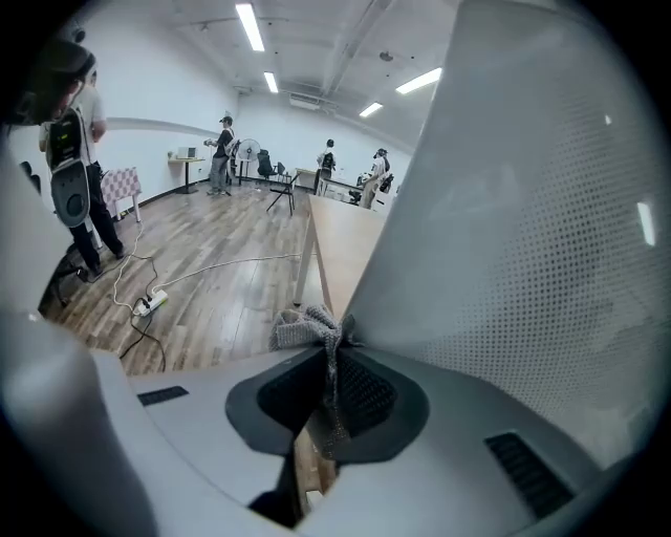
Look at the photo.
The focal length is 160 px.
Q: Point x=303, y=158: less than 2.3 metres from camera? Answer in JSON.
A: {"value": false}
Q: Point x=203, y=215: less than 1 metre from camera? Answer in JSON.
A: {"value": false}
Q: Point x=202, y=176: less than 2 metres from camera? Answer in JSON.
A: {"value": false}
